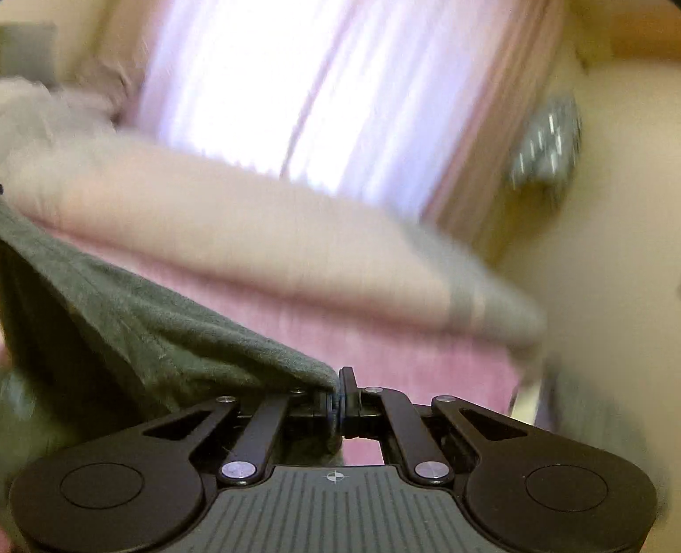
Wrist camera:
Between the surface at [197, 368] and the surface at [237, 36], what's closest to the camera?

surface at [197, 368]

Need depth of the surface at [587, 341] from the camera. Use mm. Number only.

1159

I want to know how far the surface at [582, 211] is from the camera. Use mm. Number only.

1256

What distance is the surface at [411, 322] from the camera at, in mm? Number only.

645

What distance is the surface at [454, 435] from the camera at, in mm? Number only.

71

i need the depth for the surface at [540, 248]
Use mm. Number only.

1501

